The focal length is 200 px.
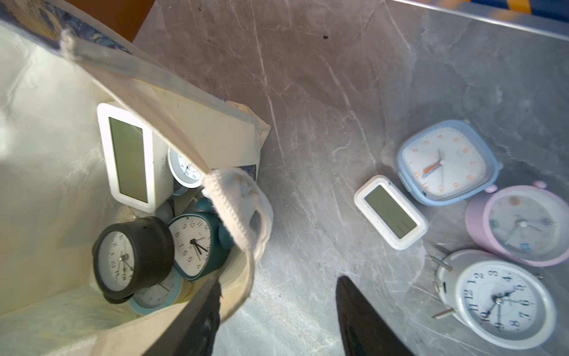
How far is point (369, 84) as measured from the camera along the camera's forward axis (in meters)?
0.330

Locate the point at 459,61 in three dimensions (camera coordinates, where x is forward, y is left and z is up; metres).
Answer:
(0.300, -0.273, 0.158)

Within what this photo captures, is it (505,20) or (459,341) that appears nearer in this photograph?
(459,341)

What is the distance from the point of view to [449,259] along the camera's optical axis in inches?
10.12

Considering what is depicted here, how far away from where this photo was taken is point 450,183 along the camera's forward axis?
0.818 ft

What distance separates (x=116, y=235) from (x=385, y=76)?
45.5 cm

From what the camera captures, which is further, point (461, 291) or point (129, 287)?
point (129, 287)

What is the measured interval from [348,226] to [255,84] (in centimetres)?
29.4

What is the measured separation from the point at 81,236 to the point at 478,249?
571 millimetres

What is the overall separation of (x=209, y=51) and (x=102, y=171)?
0.301 metres

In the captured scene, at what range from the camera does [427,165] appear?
0.855ft

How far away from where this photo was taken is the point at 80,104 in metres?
0.239

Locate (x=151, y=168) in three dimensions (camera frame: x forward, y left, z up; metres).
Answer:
(0.280, 0.179, 0.007)

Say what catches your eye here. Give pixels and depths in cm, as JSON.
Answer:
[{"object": "digital clock", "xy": [390, 213], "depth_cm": 26.5}]

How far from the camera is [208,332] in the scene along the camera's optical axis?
79 millimetres

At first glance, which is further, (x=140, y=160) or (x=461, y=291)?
(x=140, y=160)

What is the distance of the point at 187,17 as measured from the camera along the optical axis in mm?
467

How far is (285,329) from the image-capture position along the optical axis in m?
0.303
